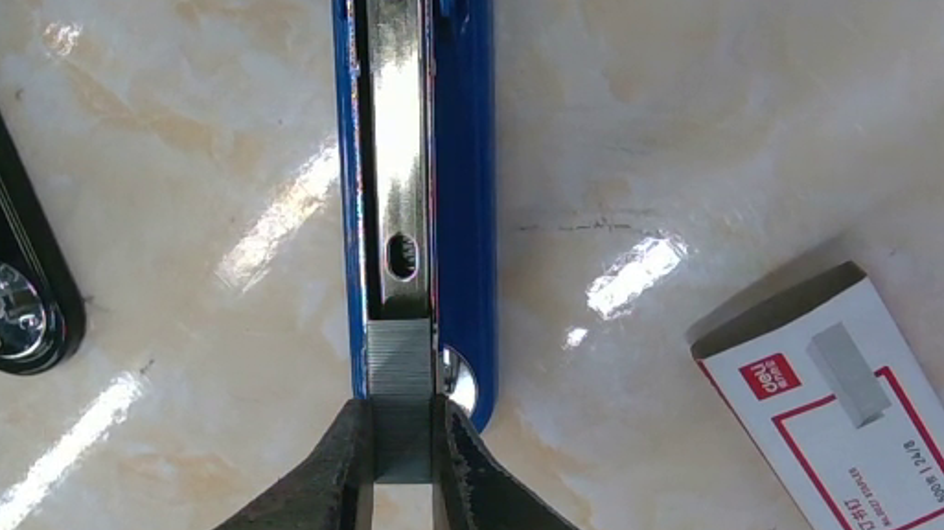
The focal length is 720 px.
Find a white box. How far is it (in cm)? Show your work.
Pixel: (816, 370)
Edge pixels: (773, 468), (925, 378)
Size in the image = sqrt((925 - 773)^2 + (468 - 378)^2) = 177 px
Real size ≈ 3.8 cm
Distance = focal length * real size / size in the image = 720 * 3.8 / 177 = 15.5 cm
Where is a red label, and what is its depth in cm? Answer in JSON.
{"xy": [770, 376], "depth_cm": 16.2}
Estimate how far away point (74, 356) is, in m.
0.202
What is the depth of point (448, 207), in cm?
14.8
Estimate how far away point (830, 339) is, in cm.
15.5
